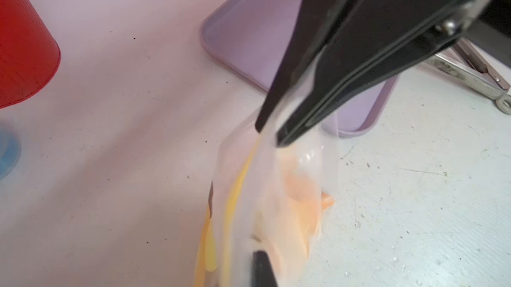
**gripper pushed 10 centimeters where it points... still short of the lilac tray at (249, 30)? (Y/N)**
Y

